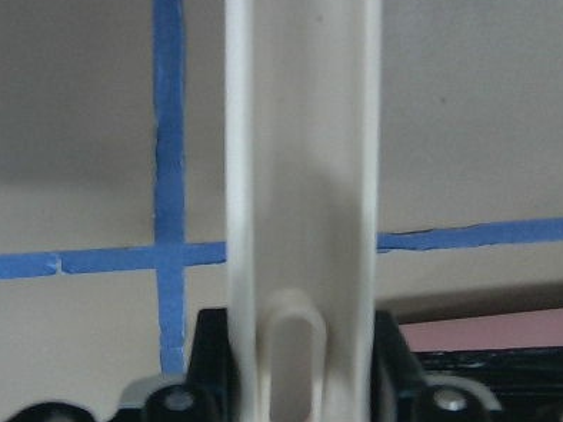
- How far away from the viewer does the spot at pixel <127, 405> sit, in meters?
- ~0.110m
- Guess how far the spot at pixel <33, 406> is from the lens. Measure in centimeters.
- ~10.4cm
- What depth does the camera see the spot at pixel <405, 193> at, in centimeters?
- ~24.9cm
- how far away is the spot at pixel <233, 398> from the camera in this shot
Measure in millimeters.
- ~143mm
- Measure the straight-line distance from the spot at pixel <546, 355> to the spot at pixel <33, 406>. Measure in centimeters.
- ~20.3cm
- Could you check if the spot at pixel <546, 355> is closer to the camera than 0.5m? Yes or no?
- yes
